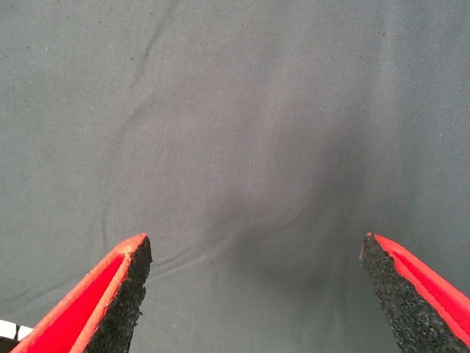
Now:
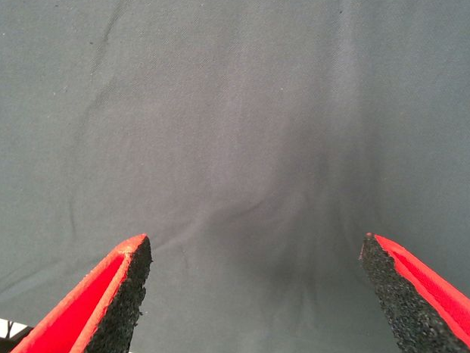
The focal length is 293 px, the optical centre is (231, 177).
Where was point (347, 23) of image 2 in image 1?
[389, 46]
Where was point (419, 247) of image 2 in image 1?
[453, 269]
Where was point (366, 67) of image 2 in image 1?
[407, 89]
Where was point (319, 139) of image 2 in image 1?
[356, 159]
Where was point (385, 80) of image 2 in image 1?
[425, 103]
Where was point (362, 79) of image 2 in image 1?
[402, 101]
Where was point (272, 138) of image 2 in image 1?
[309, 157]
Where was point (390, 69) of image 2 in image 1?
[430, 91]
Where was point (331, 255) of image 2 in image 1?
[363, 274]
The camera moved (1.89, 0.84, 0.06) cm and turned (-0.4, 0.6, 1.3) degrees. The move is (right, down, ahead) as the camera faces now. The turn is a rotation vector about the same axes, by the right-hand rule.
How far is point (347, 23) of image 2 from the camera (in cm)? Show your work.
Match in image 1: (389, 46)
Lens distortion: small
Without the rotation = (389, 46) rotated by (0.4, -0.6, -1.3) degrees = (383, 41)
Parallax in x = 383 − 347 = 36 px
Pixels from centre = 383 − 231 = 152 px
Depth = (focal length × move right − pixels from centre × move ahead) / parallax = (293 × 1.89 − 152 × 0.06) / 36 = (553.77 − 9.12) / 36 = 544.65 / 36 = 15.1 cm
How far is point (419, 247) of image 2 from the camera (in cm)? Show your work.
Match in image 1: (453, 269)
Lens distortion: small
Without the rotation = (453, 269) rotated by (0.4, -0.6, -1.3) degrees = (450, 261)
Parallax in x = 450 − 419 = 31 px
Pixels from centre = 450 − 231 = 219 px
Depth = (focal length × move right − pixels from centre × move ahead) / parallax = (293 × 1.89 − 219 × 0.06) / 31 = (553.77 − 13.14) / 31 = 540.63 / 31 = 17.4 cm
